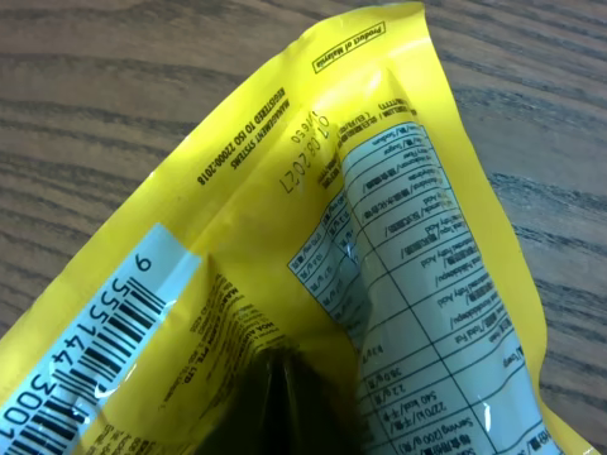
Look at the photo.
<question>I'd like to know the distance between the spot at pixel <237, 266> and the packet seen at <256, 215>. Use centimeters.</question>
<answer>1.2</answer>
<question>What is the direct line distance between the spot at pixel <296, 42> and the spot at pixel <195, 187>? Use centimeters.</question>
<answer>4.1</answer>
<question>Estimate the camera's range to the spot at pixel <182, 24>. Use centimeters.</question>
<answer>10.9</answer>
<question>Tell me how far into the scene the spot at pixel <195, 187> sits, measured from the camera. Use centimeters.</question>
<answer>8.7</answer>
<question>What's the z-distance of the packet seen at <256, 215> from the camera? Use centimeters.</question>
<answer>8.9</answer>
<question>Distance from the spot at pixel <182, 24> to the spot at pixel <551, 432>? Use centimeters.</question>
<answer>13.1</answer>
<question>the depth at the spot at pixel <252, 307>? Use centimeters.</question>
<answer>9.0</answer>
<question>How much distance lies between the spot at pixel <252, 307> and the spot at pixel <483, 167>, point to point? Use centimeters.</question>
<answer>6.1</answer>
